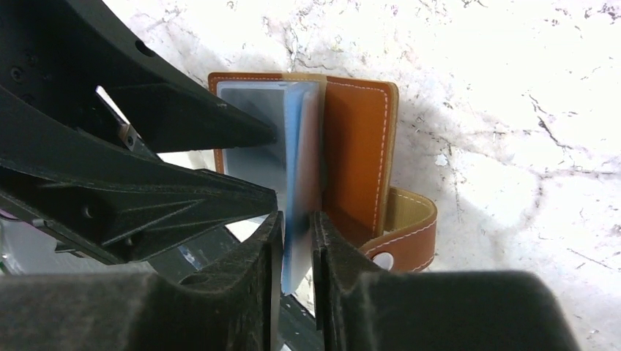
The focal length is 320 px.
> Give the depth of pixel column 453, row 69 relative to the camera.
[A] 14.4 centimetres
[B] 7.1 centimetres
[A]
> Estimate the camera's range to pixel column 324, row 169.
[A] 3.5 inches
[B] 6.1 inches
[B]
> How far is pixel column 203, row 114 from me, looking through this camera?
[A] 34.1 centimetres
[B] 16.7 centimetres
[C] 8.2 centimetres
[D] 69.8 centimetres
[B]
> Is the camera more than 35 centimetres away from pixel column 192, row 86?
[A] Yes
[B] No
[B]
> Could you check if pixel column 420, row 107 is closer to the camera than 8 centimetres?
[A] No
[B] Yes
[A]
